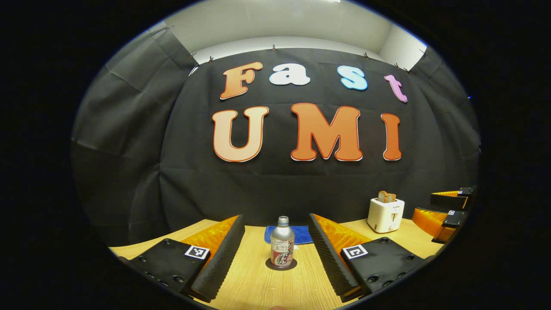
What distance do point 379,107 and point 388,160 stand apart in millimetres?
343

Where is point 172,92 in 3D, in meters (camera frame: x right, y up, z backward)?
(-0.725, 0.525, -0.674)

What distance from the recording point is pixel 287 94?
646 millimetres

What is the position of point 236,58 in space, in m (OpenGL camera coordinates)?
(-0.281, 0.816, -0.731)

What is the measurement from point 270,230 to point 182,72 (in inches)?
52.55

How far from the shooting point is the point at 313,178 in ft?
1.975

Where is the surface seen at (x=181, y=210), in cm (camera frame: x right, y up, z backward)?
(-54.3, -35.5, -61.1)

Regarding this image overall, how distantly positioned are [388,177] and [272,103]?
0.739 metres

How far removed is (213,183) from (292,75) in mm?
791

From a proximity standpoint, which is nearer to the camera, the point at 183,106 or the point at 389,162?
the point at 389,162

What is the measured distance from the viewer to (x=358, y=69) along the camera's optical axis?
61.9cm

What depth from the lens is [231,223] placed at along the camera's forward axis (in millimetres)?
120

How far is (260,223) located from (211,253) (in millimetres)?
614

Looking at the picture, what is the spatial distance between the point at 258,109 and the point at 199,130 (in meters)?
0.349

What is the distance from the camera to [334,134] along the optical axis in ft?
1.970

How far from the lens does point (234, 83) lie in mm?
692

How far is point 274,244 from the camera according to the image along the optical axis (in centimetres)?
26.8

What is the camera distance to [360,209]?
0.570 metres

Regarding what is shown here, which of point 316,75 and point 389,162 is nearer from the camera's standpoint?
point 389,162

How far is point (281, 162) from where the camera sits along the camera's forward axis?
0.608 metres
